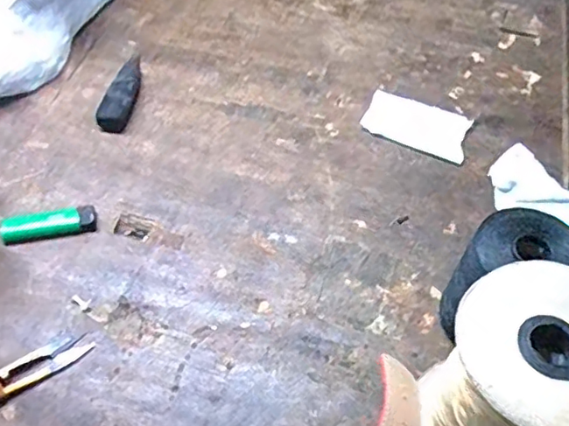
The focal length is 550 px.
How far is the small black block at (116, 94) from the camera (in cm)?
58.6
